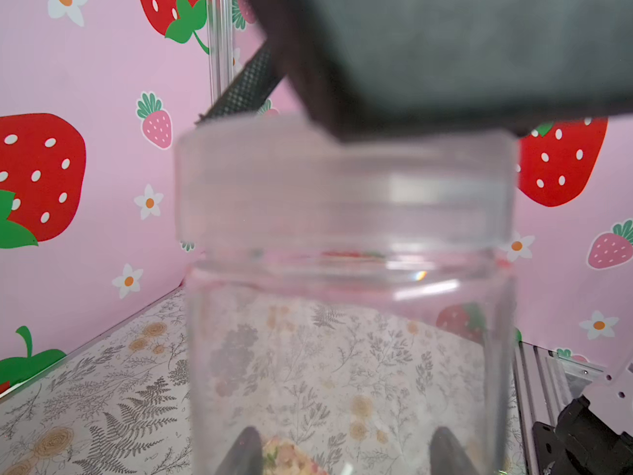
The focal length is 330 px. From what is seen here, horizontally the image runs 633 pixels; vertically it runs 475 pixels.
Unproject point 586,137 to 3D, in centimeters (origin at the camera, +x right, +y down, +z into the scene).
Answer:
(42.7, -14.9, 48.1)

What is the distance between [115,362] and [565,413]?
64.9cm

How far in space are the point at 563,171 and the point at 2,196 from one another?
82.6 centimetres

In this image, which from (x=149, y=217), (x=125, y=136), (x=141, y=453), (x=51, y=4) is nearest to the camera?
(x=141, y=453)

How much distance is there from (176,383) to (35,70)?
45.0cm

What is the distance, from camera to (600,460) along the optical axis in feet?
1.008

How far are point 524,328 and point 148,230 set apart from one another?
0.775 metres

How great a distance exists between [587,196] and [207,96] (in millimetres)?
756

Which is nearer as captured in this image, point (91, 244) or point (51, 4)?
point (51, 4)

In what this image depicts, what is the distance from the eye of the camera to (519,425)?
1.517 feet

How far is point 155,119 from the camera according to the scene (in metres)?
0.652

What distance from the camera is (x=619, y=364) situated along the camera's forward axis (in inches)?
11.75

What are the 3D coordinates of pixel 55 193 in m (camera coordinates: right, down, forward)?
(-0.385, -0.059, 0.533)

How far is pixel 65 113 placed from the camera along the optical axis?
0.526 m

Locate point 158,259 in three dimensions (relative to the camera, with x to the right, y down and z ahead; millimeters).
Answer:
(-323, 45, 711)

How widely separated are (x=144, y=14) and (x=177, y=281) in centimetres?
47.4

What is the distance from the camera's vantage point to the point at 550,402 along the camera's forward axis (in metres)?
0.500

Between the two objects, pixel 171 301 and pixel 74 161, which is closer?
pixel 74 161

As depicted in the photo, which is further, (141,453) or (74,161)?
(74,161)

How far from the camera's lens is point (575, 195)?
0.512m

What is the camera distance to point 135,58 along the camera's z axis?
60.0cm

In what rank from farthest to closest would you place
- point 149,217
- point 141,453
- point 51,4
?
point 149,217 → point 51,4 → point 141,453

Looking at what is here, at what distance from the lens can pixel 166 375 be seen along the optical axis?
53.4cm
